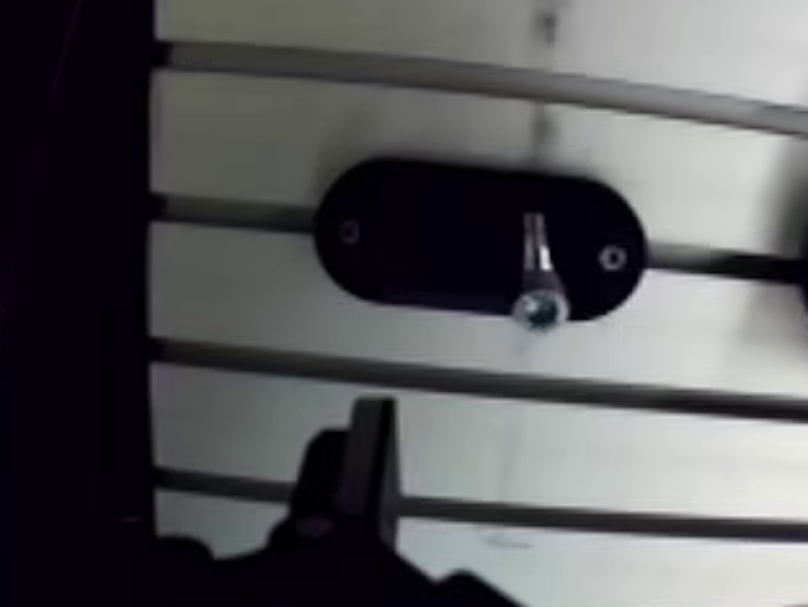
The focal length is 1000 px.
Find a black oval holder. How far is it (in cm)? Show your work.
Location: (411, 233)
Opposite edges: (314, 219), (649, 265)
Size in the image = √((649 - 314)² + (265 - 219)²) = 338 px
Real size ≈ 10.6 cm
Distance from the camera = focal length · real size / size in the image = 1000 · 10.6 / 338 = 31.4 cm
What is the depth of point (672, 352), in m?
0.33
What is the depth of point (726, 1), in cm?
29.3
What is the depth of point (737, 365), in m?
0.33
